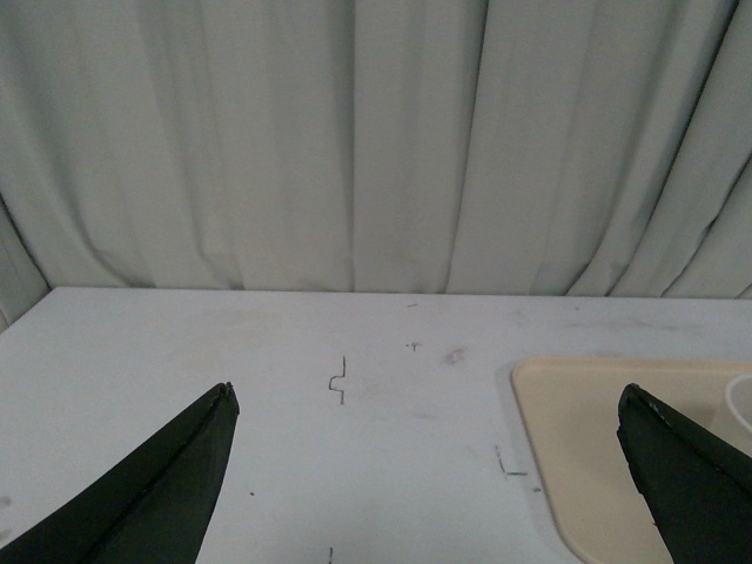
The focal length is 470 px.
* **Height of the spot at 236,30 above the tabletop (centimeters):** 30.8
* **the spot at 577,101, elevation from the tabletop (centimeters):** 24.9
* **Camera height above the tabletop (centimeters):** 32.2
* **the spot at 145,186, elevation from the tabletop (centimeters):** 15.7
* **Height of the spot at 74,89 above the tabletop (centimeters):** 25.6
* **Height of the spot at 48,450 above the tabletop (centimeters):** 0.0
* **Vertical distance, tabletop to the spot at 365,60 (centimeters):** 28.4
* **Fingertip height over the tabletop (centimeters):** 25.2
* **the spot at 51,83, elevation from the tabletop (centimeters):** 26.1
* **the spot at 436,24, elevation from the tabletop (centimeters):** 31.4
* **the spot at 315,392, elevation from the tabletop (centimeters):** 0.0
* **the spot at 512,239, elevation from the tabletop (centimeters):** 9.2
